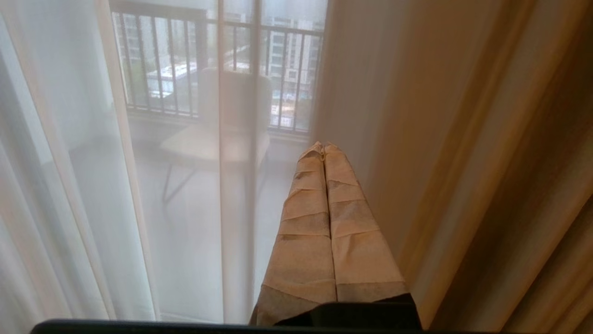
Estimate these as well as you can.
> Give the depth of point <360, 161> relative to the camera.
599 mm
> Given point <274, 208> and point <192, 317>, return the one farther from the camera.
point <192, 317>
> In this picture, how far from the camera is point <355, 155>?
596 mm
